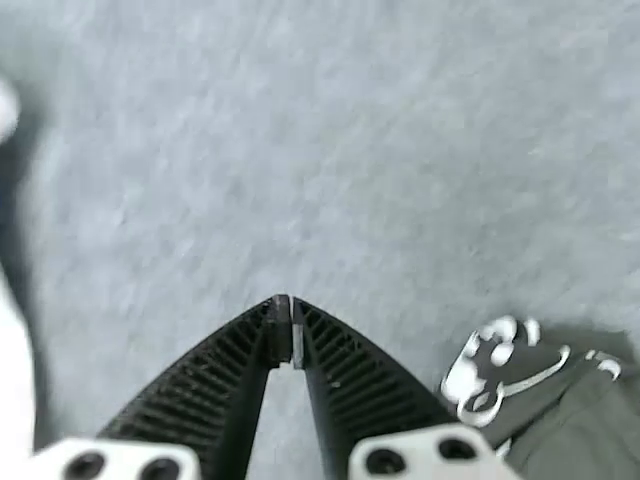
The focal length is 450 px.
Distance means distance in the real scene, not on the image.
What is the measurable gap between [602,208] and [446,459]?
0.807ft

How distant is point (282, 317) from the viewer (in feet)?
0.38

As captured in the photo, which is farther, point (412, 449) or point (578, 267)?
point (578, 267)

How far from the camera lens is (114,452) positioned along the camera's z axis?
0.07 metres

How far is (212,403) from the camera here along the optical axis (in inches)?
3.43

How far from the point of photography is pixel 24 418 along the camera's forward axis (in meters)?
0.23

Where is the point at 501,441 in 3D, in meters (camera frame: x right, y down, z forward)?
(0.105, 0.113, 0.248)

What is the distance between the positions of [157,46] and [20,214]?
0.12 m

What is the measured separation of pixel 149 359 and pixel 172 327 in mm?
21

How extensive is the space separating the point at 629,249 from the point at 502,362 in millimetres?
104

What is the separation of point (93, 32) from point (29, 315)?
0.15 m

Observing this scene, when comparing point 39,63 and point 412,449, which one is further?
point 39,63

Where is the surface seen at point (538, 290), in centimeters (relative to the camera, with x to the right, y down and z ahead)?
(13.2, 3.3, 26.3)

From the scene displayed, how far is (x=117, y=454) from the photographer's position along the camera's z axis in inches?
2.84

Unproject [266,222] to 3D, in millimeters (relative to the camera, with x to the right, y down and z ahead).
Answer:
(-23, -6, 247)

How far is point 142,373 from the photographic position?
0.795ft

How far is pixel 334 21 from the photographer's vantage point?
0.837 ft

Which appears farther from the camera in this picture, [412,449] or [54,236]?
[54,236]

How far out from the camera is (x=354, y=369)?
96 mm

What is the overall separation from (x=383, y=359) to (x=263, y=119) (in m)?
0.18

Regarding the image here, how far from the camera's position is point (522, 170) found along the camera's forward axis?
0.26 metres
